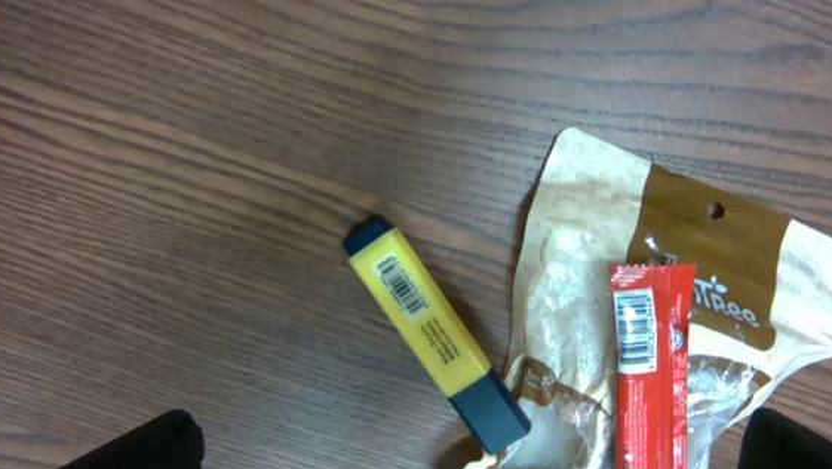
depth of the yellow highlighter:
207 mm
width of the yellow highlighter:
24 mm
depth at the brown pouch:
202 mm
the yellow highlighter actual length:
117 mm
viewer distance to the red bar:
190 mm
